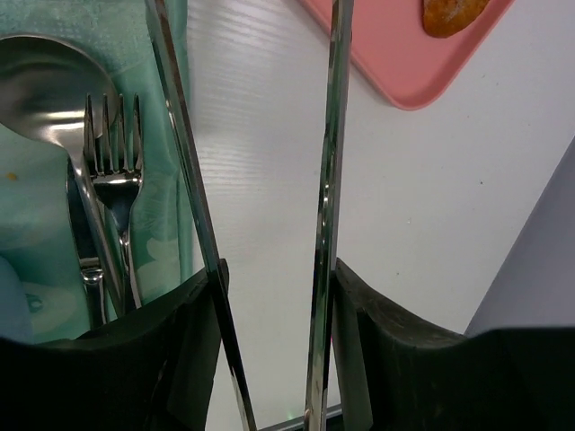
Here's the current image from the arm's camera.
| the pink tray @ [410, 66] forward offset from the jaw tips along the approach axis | 0.141 meters |
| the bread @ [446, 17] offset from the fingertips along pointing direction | 0.143 meters |
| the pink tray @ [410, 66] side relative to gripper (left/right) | right |
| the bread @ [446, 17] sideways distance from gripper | right: 0.099 meters |
